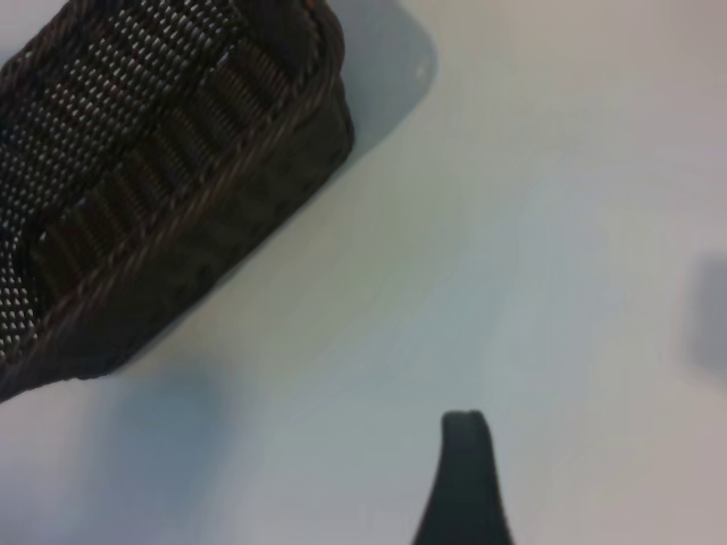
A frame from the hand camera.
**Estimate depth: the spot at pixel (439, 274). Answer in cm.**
About 36.5 cm from the camera.

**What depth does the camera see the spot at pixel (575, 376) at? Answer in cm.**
30.9 cm, roughly.

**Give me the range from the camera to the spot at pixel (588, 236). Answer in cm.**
Estimated at 33.8 cm.

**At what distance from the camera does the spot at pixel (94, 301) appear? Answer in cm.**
It's roughly 32.8 cm from the lens.

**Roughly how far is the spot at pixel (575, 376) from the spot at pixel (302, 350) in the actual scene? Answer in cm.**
roughly 16.8 cm

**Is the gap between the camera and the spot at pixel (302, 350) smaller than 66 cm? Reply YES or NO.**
YES

